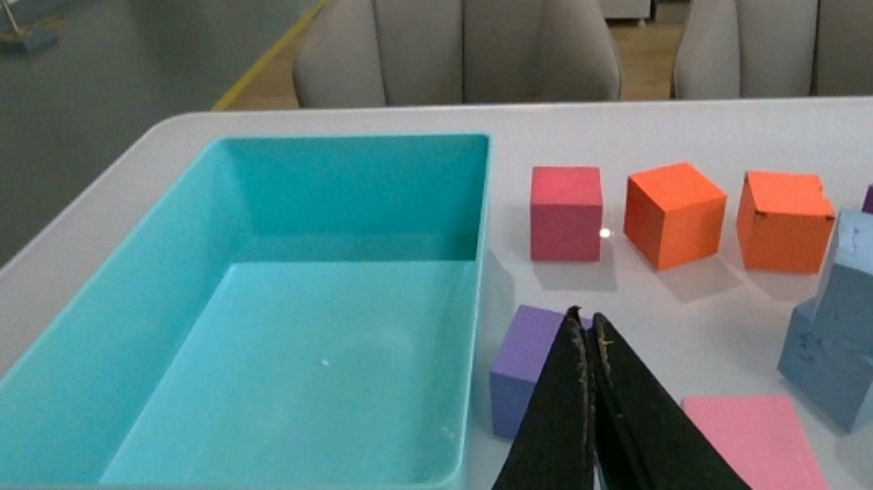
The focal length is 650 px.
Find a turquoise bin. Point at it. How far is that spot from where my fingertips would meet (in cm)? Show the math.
Where the fingertips would meet: at (565, 311), depth ≈ 10.2 cm
Turquoise bin: at (282, 314), depth ≈ 50.7 cm
Ahead = object depth − fingertip depth = 50.7 − 10.2 = 40.5 cm
Right of the fingertips ≈ -18.5 cm
Down from the fingertips ≈ 8.8 cm
Distance = √(ahead² + right² + down²) = √(40.5² + (-18.5)² + 8.8²) = 45.4 cm
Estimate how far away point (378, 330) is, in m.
0.49
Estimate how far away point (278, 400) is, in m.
0.44
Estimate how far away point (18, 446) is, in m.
0.32
